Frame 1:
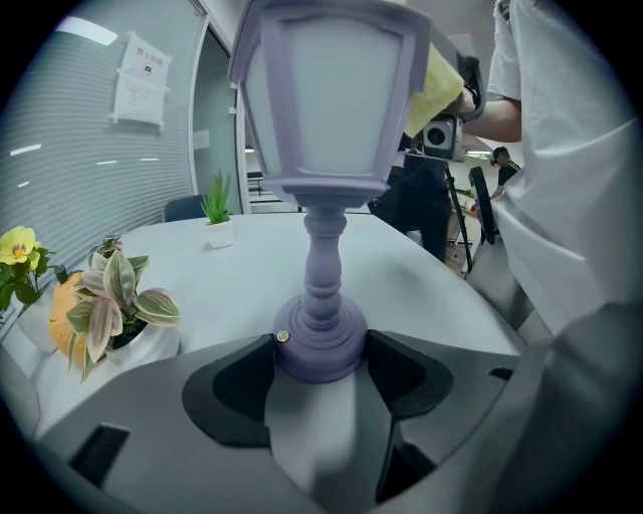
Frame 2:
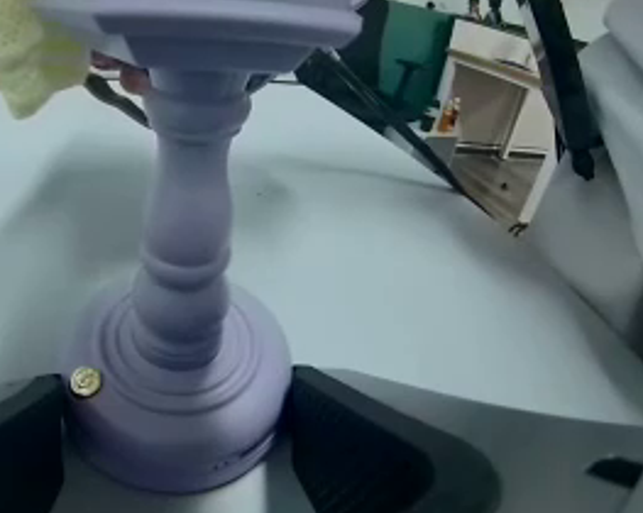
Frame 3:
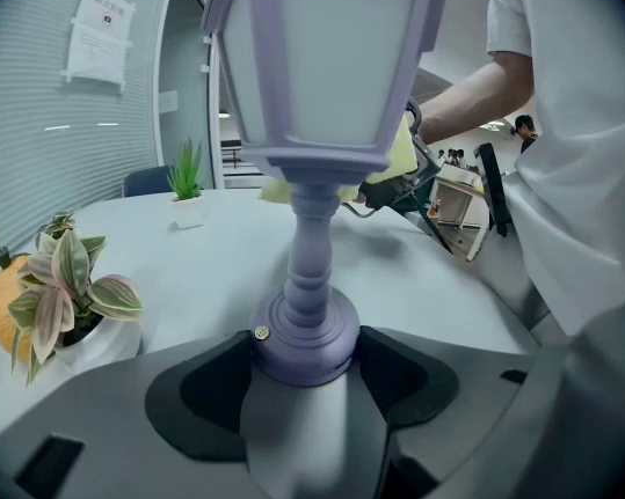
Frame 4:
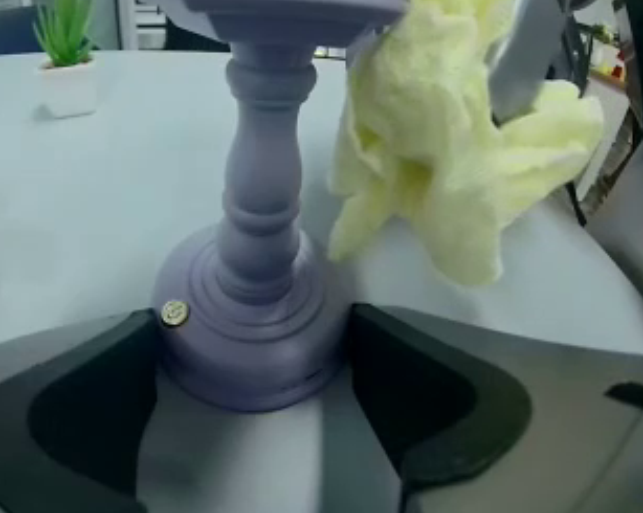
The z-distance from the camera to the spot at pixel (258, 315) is 4 inches.
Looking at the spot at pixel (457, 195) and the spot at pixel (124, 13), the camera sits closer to the spot at pixel (457, 195).
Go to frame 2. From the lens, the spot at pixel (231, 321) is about 4 inches away.
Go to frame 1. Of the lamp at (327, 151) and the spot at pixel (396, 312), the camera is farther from the spot at pixel (396, 312).
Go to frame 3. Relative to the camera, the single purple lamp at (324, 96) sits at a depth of 1 inch.
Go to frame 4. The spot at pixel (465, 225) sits 3 inches from the camera.
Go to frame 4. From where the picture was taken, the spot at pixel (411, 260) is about 6 inches away.
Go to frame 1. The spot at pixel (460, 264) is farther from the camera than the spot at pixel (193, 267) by 64 inches.
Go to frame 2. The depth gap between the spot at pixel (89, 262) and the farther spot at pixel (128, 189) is 2 inches.
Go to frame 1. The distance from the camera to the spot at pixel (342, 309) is 4 inches.
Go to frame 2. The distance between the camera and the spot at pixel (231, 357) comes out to 4 inches.
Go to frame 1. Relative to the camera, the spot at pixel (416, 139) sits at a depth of 5 inches.
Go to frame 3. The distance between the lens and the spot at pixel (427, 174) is 6 inches.
